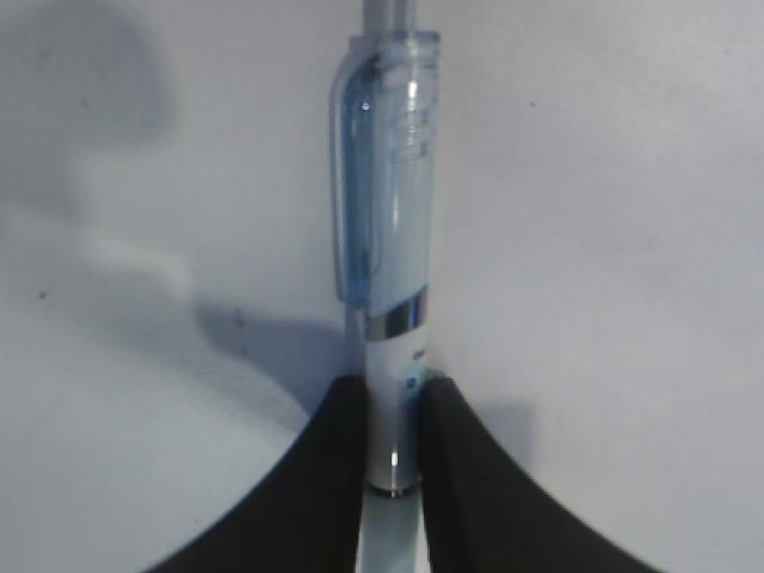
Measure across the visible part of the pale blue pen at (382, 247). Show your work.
Physical size ≈ 1.7 cm
Edge pixels: (337, 246), (428, 249)
Size in the image = √((428 − 337)² + (249 − 246)²) = 91 px
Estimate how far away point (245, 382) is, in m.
0.117
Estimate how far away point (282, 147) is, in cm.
10.3
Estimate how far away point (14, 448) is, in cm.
12.0
